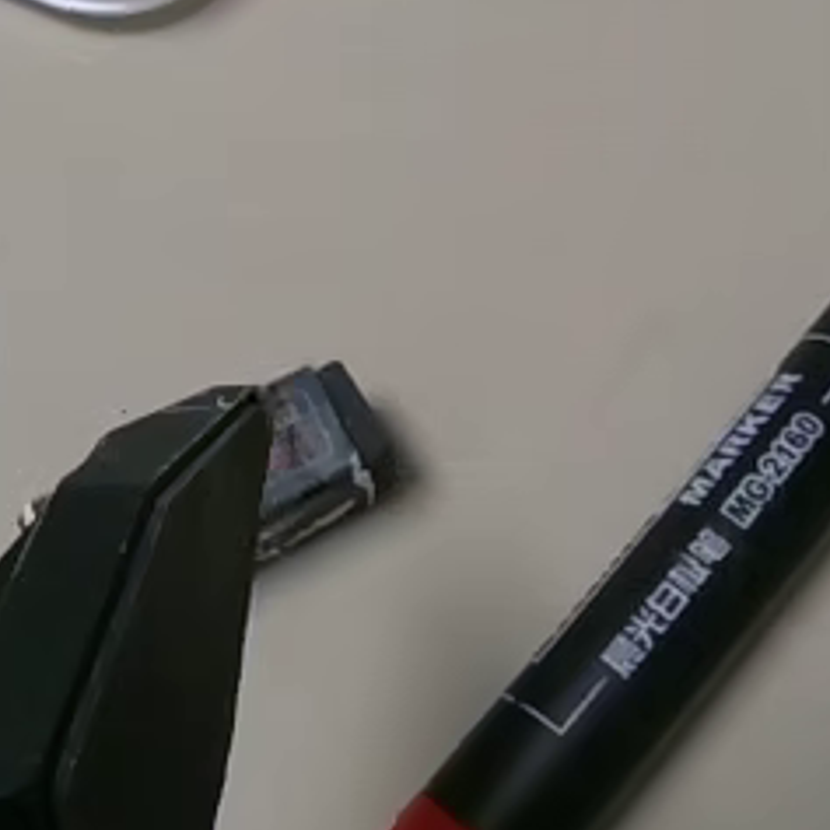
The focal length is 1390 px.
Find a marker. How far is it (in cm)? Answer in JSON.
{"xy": [516, 803], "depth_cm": 14.6}
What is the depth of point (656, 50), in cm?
19.9
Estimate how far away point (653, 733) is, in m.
0.154
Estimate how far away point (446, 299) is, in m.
0.182
